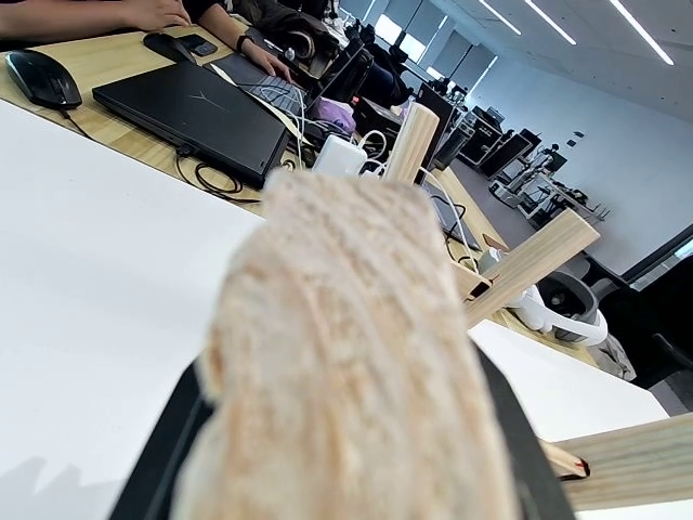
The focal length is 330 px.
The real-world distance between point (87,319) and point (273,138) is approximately 48.7 centimetres.
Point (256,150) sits 55.2 centimetres from the camera.
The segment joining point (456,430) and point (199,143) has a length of 51.9 centimetres.
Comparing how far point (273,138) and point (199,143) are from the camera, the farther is point (273,138).
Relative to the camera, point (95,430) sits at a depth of 19.9 centimetres.
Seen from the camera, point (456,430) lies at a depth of 5.3 centimetres.
